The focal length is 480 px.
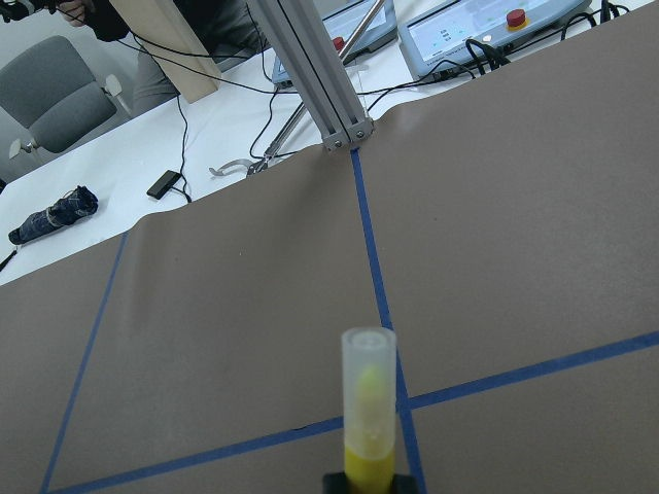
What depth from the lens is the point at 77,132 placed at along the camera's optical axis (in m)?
2.177

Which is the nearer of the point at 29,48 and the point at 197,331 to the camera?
the point at 197,331

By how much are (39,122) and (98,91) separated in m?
0.297

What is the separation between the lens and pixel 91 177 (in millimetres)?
1211

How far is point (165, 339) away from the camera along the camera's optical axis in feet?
1.858

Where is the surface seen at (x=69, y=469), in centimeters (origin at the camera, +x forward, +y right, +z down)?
(50.3, -27.7, 23.9)

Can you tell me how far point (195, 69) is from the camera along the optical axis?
1.156 metres

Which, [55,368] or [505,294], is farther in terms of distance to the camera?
[55,368]

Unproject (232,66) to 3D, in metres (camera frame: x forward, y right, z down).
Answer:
(1.289, -0.264, -0.486)

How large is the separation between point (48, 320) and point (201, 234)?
0.891 feet

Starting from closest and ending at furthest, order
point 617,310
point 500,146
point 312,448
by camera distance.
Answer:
point 617,310 → point 312,448 → point 500,146

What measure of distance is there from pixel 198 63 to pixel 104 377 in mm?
834

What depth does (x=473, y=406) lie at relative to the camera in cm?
36.5

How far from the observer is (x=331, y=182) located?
612 mm

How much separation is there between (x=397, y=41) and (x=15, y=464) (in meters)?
0.935

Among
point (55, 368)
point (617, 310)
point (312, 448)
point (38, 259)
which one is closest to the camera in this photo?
point (617, 310)

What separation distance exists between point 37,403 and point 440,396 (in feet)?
1.669

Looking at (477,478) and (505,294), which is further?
(505,294)

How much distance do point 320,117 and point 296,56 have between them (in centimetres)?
8.7

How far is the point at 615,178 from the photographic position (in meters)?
0.434

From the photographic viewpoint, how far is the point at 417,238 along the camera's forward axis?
493mm

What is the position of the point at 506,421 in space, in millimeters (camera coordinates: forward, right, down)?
(348, 129, 129)

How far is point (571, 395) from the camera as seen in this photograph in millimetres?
340
